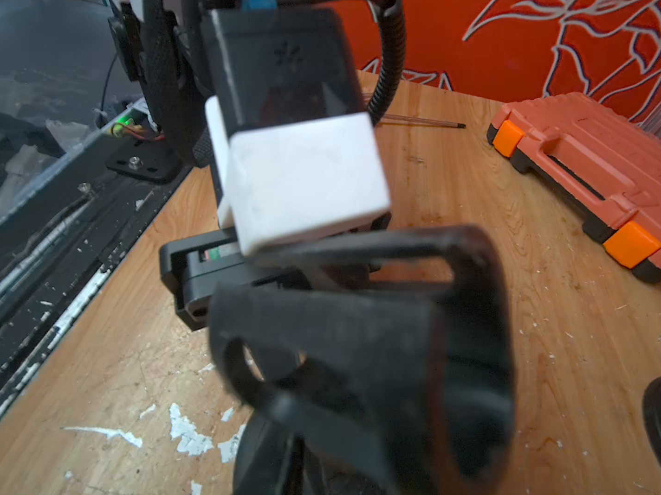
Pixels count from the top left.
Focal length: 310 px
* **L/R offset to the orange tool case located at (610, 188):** Right 0.311 meters.
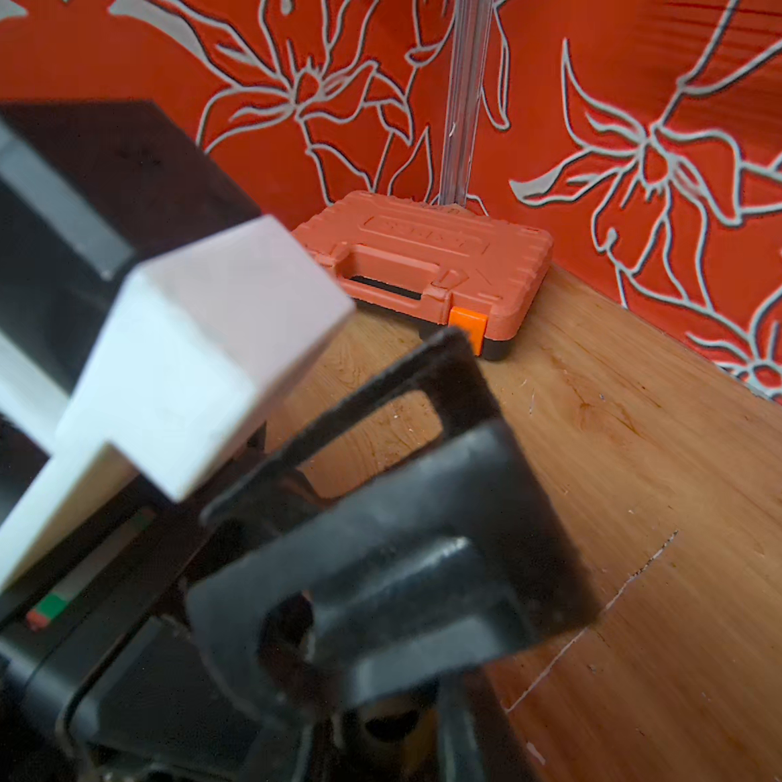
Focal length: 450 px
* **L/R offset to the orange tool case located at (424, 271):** Right 0.035 meters.
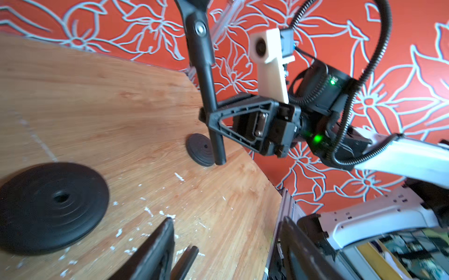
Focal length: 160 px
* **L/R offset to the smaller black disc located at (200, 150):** Left 0.078 meters.
